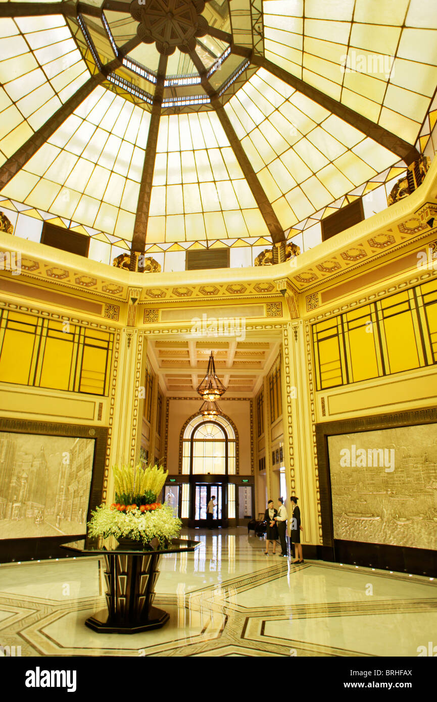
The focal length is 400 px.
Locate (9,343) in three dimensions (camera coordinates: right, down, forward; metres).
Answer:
(-4.63, -0.16, 8.88)

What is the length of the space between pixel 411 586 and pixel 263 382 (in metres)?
12.3

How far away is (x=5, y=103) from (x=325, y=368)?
8820mm

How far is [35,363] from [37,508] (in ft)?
10.3

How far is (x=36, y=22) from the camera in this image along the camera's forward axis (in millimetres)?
7547

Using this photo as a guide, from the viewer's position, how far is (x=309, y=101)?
8617mm

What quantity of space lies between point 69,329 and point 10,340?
1387 millimetres

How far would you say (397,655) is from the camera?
3.08 m

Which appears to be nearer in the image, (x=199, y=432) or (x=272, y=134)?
(x=272, y=134)

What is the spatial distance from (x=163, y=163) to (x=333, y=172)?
4205 millimetres

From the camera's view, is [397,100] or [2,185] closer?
[397,100]

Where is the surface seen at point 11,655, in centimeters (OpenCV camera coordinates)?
(-153, 225, 296)

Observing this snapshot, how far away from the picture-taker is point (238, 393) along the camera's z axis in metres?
20.9

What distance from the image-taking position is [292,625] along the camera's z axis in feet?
12.6

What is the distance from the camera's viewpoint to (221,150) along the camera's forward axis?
998 centimetres

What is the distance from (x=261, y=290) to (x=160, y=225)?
3.31 metres

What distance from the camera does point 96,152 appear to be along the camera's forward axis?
9.63m

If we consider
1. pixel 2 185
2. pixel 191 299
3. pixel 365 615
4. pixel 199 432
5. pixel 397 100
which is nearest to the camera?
pixel 365 615

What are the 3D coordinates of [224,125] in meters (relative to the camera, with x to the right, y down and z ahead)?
(0.13, -5.39, 9.56)

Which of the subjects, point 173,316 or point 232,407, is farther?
point 232,407

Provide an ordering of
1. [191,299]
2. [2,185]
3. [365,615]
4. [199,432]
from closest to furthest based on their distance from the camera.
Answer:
[365,615] < [2,185] < [191,299] < [199,432]

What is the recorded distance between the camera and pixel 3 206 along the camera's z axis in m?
9.07
